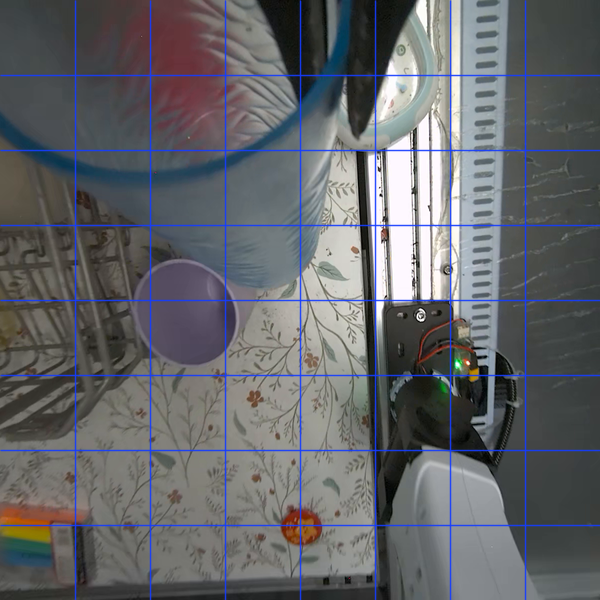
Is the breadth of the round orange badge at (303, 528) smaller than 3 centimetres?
no

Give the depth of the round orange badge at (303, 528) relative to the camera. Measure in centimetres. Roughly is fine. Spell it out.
forty-one centimetres

